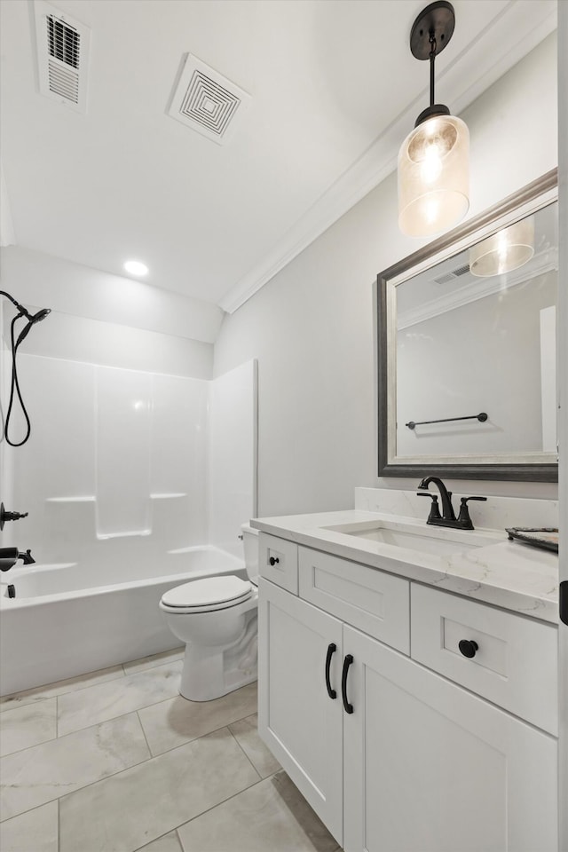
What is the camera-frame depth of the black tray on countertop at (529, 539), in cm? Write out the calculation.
Edge pixels: (508, 538), (558, 541)
True size across the line of sight: about 12.6 cm
Apparent size = sqrt((558 - 508)^2 + (541 - 538)^2) = 50 px
Focal length: about 390 px
Depth = focal length * true size / apparent size = 390 * 12.6 / 50 = 98.3 cm
